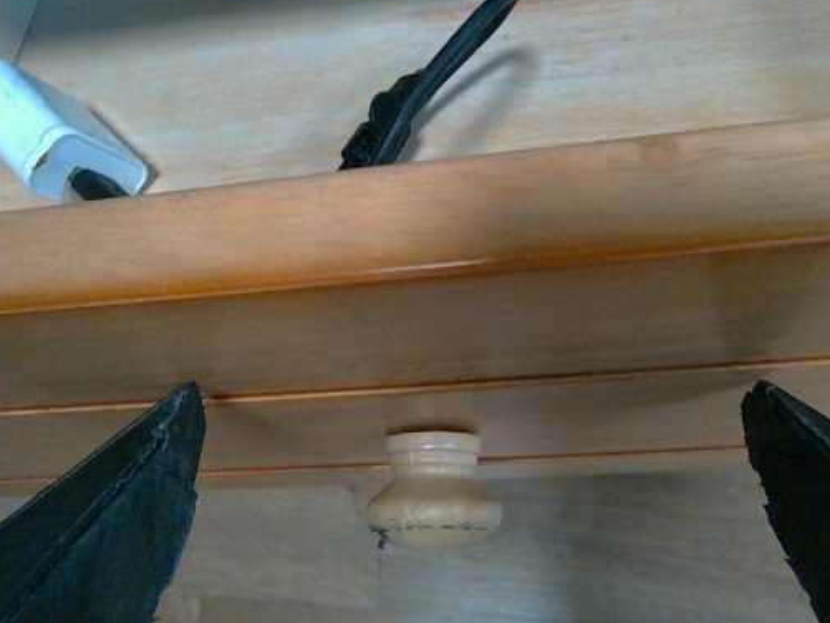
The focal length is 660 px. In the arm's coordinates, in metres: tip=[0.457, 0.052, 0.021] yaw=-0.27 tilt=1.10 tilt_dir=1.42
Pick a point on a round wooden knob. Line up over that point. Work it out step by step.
Round wooden knob: pixel (433, 486)
Where the gripper would land: (460, 396)
Gap right in the image ≈ -0.008 m
Gap up in the image ≈ -0.009 m
Image right, in the arm's axes = (cos(yaw), sin(yaw)) = (cos(-0.27), sin(-0.27)) = (0.964, -0.267)
Image up, in the arm's axes = (-sin(yaw), cos(yaw)) = (0.267, 0.964)
Move = gap right × image right + gap up × image up = -0.008 × (0.964, -0.267) + (-0.009) × (0.267, 0.964) = (-0.010, -0.007) m
Goal = tip + move = (0.457, 0.052) + (-0.010, -0.007) = (0.447, 0.045) m
Distance to move = √((-0.010)² + (-0.007)²) = 0.012 m
Lined up before moving (within 0.02 m)? 0.012 < 0.02, so yes
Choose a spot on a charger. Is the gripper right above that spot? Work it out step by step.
Charger: pixel (45, 133)
Where the gripper would land: (460, 396)
Gap right in the image ≈ -0.126 m
Gap up in the image ≈ 0.098 m
Image right, in the arm's axes = (cos(yaw), sin(yaw)) = (cos(-0.27), sin(-0.27)) = (0.964, -0.267)
Image up, in the arm's axes = (-sin(yaw), cos(yaw)) = (0.267, 0.964)
Move = gap right × image right + gap up × image up = -0.126 × (0.964, -0.267) + 0.098 × (0.267, 0.964) = (-0.095, 0.128) m
Goal = tip + move = (0.457, 0.052) + (-0.095, 0.128) = (0.362, 0.180) m
Distance to move = √((-0.095)² + 0.128²) = 0.159 m
Lined up (within 0.02 m)? 0.159 ≥ 0.02, so no
